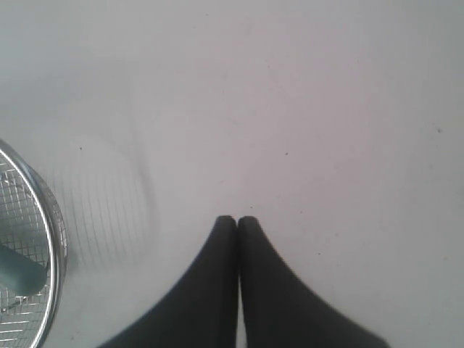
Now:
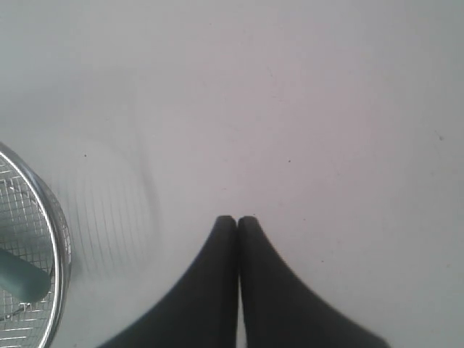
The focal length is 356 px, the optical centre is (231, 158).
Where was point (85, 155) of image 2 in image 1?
[81, 148]
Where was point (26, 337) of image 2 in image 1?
[22, 330]
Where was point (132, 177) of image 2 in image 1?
[128, 170]
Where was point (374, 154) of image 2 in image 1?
[372, 148]
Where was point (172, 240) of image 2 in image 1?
[168, 234]
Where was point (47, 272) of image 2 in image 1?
[43, 266]
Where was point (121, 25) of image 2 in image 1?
[117, 16]
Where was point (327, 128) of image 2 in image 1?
[325, 122]
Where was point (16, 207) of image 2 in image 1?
[11, 201]
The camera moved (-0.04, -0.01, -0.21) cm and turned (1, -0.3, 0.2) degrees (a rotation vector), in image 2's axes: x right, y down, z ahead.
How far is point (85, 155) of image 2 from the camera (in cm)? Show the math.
Same point in image 1: (81, 148)
Lens distortion: small
With the camera's turn undone = (81, 148) rotated by (-1, 0.3, -0.2) degrees = (83, 155)
Disparity in x = 83 - 85 = -2 px, too small to triangulate
Estimated depth: about 28.3 cm
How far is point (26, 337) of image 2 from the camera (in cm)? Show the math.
Same point in image 1: (22, 330)
Lens distortion: small
With the camera's turn undone = (22, 330) rotated by (-1, 0.3, -0.2) degrees = (23, 338)
Disparity in x = 23 - 26 = -3 px, too small to triangulate
Estimated depth: about 28.7 cm
